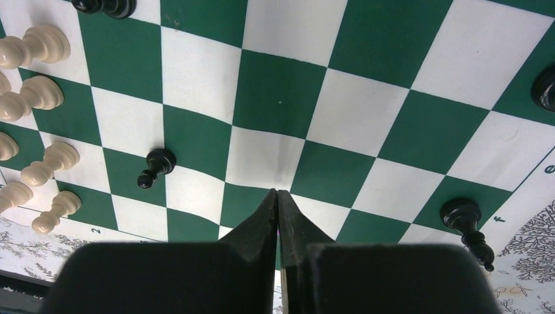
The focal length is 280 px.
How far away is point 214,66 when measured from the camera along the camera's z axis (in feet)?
0.412

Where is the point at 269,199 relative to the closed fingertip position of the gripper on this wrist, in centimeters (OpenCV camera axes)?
(-0.4, -0.1, -2.6)

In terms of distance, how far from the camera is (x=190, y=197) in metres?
0.174

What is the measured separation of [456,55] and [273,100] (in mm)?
77

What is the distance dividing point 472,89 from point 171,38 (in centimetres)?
12.9

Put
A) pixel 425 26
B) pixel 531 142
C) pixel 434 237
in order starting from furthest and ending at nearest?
pixel 434 237 > pixel 531 142 > pixel 425 26

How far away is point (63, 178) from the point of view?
7.07 inches

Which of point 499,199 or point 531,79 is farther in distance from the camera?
point 499,199

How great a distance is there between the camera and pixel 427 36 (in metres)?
0.109

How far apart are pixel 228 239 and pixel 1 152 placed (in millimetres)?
167

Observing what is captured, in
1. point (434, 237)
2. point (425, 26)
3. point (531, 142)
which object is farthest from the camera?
point (434, 237)

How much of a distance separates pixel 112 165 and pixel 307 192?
0.116 meters

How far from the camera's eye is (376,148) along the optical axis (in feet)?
0.456

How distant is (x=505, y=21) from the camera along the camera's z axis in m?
0.103

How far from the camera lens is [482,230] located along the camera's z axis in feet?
0.527

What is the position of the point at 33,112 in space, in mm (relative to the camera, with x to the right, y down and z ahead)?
(-135, -26, 153)

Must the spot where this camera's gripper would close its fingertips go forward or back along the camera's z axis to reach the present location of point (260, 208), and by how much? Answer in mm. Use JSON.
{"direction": "back", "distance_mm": 38}

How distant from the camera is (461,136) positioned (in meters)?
0.130

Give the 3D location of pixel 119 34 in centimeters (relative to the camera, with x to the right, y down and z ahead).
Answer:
(-7.1, -5.5, 12.3)

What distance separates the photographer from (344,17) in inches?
4.29

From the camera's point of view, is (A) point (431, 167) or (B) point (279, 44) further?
(A) point (431, 167)

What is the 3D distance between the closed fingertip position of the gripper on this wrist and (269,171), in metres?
0.014

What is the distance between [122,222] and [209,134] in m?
0.106

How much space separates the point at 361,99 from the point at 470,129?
0.170 ft

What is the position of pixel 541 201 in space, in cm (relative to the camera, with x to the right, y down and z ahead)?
(13.6, 2.1, 14.5)

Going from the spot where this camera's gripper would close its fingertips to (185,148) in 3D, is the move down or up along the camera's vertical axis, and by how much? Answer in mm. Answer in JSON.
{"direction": "up", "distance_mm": 25}

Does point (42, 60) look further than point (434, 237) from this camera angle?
No
